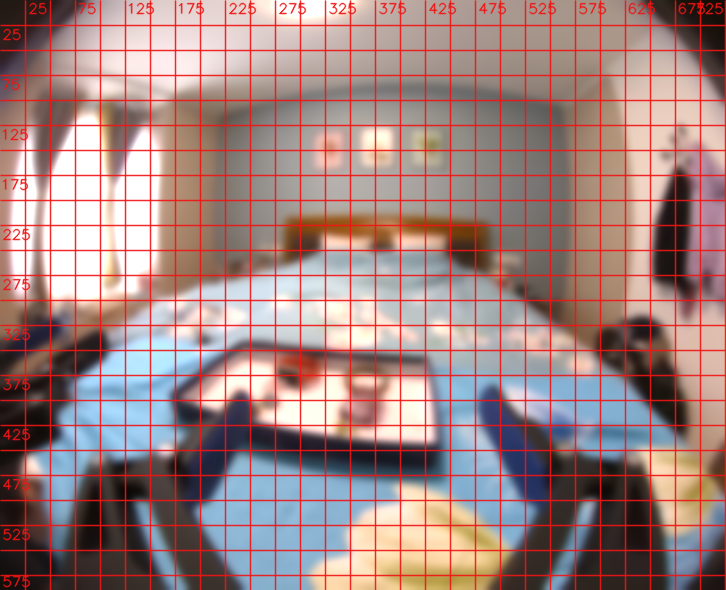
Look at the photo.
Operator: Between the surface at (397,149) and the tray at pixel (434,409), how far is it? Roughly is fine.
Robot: approximately 2.4 meters
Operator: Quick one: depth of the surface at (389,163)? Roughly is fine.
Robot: approximately 2.2 meters
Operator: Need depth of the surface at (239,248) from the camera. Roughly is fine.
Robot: approximately 2.7 meters
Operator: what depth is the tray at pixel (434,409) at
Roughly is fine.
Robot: approximately 0.3 meters
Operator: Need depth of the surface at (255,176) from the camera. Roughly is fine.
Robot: approximately 2.5 meters
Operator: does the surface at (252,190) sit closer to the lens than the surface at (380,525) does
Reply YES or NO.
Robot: NO
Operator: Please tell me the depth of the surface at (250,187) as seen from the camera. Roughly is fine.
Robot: approximately 2.5 meters
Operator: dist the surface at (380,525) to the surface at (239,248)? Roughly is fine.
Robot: approximately 3.0 meters
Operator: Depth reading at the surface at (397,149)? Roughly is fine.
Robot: approximately 2.1 meters
